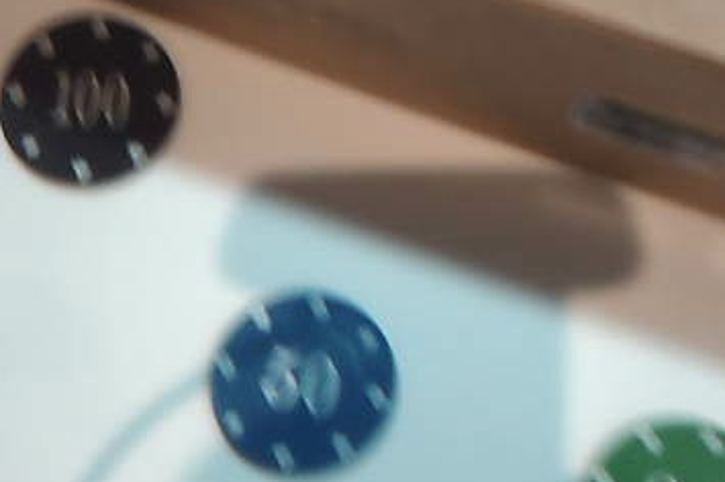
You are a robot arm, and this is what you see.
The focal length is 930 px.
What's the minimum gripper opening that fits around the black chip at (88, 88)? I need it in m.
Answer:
0.039
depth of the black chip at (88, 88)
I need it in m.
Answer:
0.201
